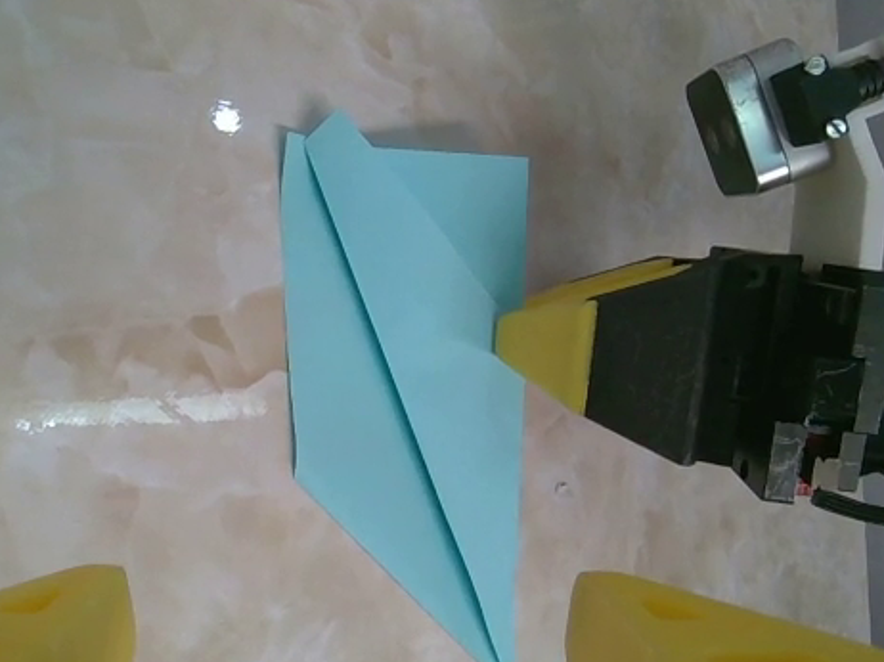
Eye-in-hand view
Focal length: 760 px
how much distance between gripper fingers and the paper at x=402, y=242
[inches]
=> Estimated at 6.7 inches.
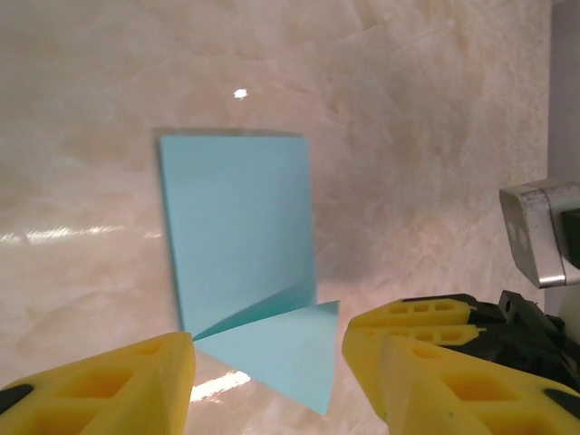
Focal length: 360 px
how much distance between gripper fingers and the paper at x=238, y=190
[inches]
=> Estimated at 4.8 inches.
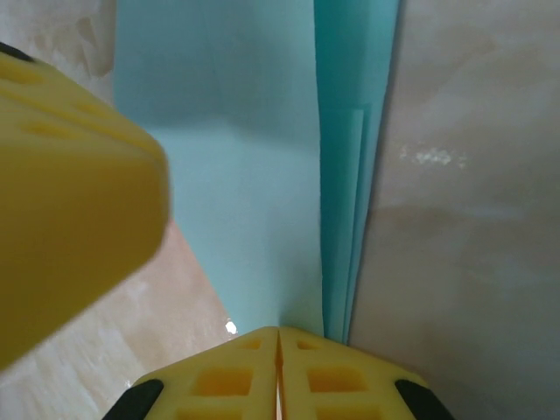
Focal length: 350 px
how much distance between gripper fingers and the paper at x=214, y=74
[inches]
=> Estimated at 2.9 inches.
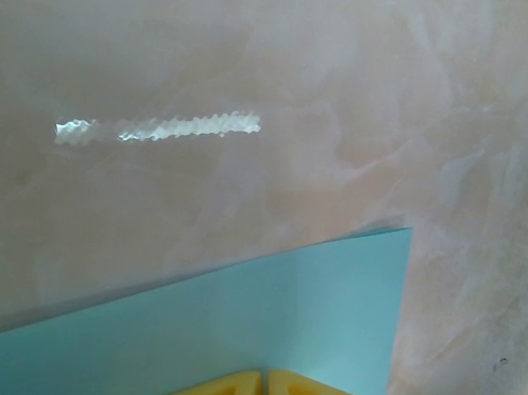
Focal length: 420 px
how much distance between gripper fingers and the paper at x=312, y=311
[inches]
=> Estimated at 0.8 inches.
